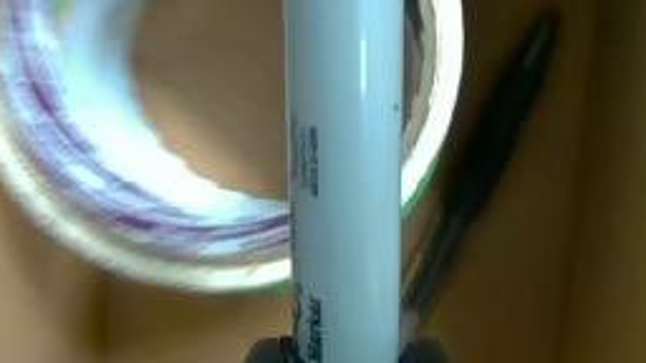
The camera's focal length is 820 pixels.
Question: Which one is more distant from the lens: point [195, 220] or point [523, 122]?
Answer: point [523, 122]

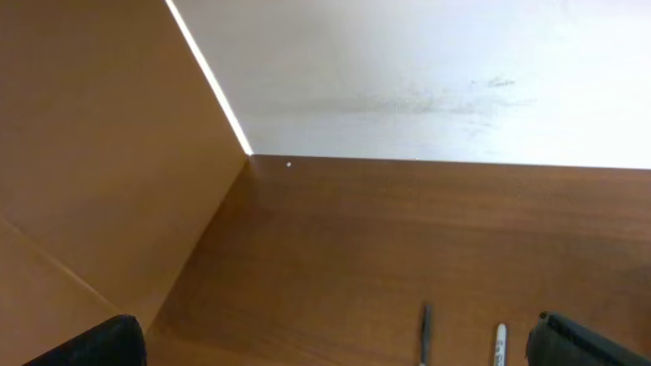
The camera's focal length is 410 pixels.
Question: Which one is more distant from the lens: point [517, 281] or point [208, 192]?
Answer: point [208, 192]

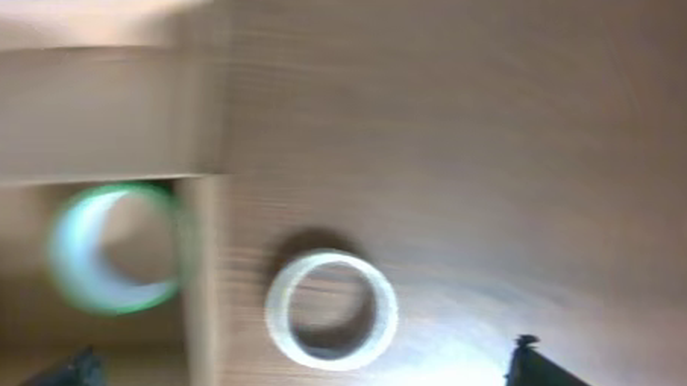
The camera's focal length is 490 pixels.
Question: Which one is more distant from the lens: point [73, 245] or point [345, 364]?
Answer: point [345, 364]

